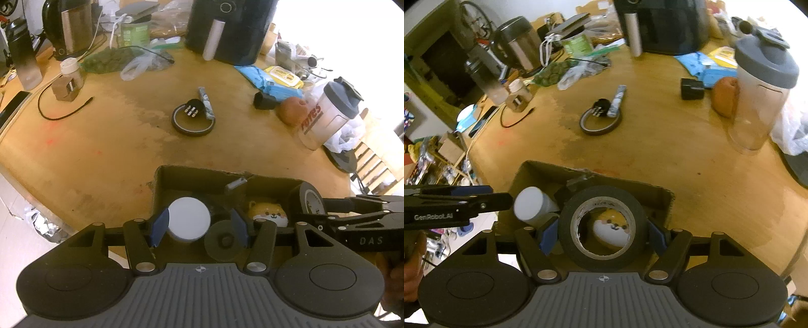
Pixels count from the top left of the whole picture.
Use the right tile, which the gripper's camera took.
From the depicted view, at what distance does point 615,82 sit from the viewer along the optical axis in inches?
17.47

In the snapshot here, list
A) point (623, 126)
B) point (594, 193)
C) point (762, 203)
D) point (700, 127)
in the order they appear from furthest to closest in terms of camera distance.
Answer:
point (623, 126) → point (700, 127) → point (762, 203) → point (594, 193)

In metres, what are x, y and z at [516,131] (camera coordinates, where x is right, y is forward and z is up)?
(-0.242, 0.480, 0.125)

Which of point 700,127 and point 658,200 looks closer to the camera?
point 658,200

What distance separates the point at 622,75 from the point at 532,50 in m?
0.431

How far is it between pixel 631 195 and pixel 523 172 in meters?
0.211

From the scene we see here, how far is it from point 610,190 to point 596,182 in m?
0.102

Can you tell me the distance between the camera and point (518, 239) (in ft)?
0.264

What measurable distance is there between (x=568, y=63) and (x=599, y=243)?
52.5cm

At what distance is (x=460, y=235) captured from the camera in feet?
4.620

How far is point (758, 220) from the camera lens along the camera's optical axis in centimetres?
19.8

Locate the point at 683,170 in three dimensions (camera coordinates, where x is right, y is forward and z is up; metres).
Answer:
(0.124, 0.275, 0.008)

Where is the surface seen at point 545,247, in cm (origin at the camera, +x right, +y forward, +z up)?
(-3.2, 9.7, -4.0)

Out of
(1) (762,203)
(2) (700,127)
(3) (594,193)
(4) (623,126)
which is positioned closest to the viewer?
(3) (594,193)

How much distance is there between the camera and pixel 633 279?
0.055 meters

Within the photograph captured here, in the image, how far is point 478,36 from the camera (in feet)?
4.696

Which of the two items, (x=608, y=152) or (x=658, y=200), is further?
(x=608, y=152)

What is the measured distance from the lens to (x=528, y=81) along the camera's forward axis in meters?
0.587

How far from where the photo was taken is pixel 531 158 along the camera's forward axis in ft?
1.311

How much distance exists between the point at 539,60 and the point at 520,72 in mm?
95

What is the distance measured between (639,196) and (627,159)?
0.325 feet

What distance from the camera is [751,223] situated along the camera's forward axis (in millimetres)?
200
